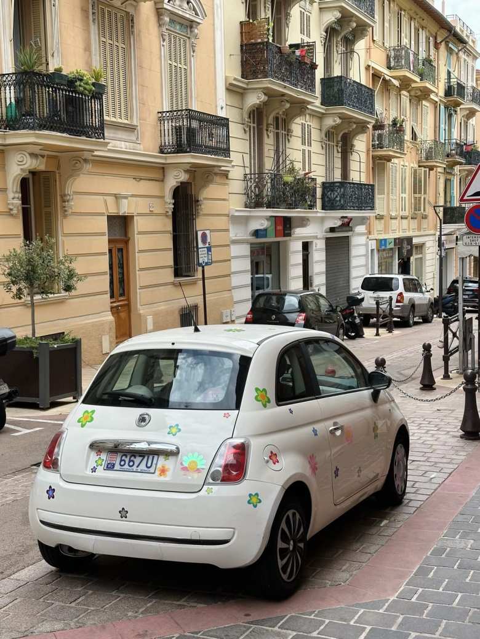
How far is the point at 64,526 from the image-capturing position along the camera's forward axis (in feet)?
16.2

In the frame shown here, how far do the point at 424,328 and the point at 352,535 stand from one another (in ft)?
73.2

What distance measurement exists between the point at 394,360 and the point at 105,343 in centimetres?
628

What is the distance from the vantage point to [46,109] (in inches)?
583

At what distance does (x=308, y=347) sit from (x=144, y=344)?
117 centimetres

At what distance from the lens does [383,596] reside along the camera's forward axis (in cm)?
499

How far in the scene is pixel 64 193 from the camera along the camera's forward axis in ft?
53.5

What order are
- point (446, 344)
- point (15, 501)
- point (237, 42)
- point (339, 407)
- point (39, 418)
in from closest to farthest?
point (339, 407) < point (15, 501) < point (39, 418) < point (446, 344) < point (237, 42)

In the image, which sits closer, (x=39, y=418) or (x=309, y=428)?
(x=309, y=428)

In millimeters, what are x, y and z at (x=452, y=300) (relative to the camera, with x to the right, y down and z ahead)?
(7124, -650, 27859)

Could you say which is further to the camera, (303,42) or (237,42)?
(303,42)

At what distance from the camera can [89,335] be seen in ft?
56.5

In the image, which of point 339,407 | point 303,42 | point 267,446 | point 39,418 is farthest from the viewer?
point 303,42

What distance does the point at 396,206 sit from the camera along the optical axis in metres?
40.3

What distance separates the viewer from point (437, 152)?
4553 cm

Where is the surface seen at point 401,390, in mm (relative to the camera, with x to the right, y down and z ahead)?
(2444, 1075, 12578)

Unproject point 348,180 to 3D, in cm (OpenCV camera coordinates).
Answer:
(440, -568, 3391)

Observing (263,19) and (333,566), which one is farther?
(263,19)

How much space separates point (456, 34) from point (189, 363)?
48.5 metres

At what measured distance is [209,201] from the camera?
22.7 metres

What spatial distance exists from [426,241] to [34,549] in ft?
139

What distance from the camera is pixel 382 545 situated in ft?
19.7

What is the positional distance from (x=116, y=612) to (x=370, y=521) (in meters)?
2.54
